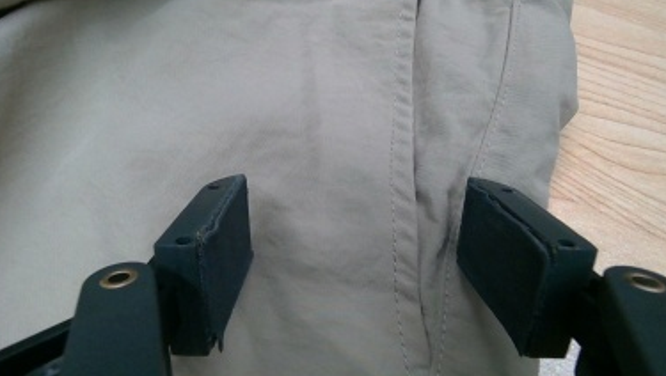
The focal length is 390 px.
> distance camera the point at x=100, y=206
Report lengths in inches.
4.0 in
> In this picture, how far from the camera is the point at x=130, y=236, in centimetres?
9.9 cm
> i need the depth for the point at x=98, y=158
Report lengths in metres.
0.109 m
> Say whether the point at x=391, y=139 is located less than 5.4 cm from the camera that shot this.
No
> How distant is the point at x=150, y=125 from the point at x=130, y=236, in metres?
0.036 m
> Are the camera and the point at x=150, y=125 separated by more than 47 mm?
Yes
